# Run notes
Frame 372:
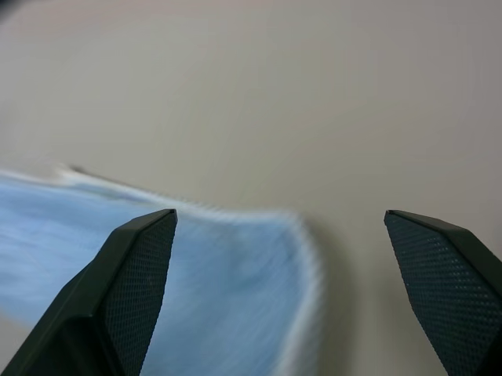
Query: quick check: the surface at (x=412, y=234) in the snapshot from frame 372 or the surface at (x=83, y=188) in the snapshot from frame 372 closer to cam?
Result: The surface at (x=412, y=234) in the snapshot from frame 372.
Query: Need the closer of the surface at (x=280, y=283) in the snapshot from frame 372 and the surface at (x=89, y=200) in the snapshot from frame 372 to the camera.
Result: The surface at (x=280, y=283) in the snapshot from frame 372.
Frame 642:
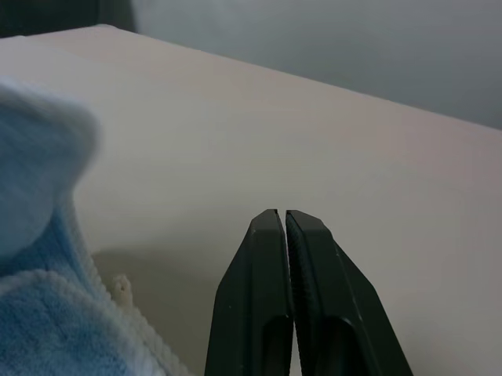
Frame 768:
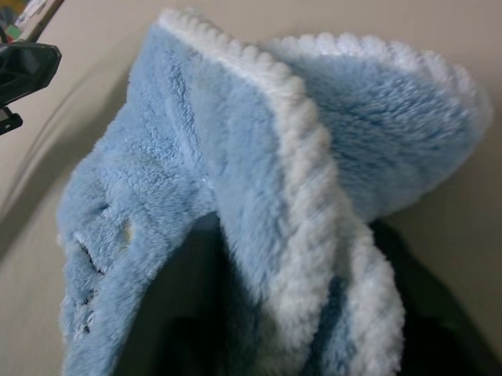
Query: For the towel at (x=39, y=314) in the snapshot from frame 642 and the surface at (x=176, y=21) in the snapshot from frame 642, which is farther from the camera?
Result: The surface at (x=176, y=21) in the snapshot from frame 642.
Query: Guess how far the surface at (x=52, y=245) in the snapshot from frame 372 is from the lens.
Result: 228 mm.
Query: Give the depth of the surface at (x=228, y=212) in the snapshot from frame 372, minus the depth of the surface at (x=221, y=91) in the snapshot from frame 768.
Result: 109 mm.
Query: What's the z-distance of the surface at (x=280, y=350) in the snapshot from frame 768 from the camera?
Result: 57 mm.
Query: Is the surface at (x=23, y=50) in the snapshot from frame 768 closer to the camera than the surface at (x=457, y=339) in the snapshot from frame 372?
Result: No.
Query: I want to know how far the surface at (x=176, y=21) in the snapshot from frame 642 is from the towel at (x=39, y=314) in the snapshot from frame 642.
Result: 909 mm.
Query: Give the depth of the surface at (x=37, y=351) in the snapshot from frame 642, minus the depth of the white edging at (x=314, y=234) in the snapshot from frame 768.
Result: 53 mm.
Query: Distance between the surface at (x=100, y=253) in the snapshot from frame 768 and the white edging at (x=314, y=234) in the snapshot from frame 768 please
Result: 80 mm.
